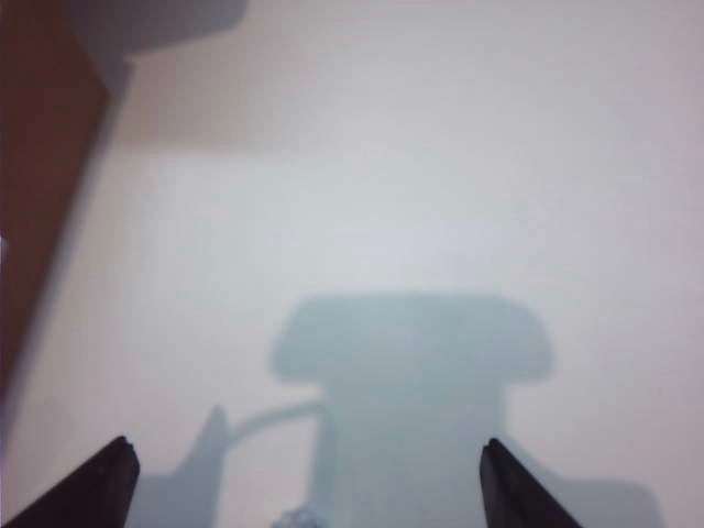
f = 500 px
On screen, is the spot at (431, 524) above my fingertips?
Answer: No
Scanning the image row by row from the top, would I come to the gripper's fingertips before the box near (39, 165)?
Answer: No
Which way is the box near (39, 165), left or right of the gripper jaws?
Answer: Left
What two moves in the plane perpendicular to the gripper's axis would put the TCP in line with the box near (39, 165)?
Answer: Left by 93 millimetres, up by 25 millimetres
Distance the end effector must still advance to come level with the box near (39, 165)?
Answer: 87 millimetres
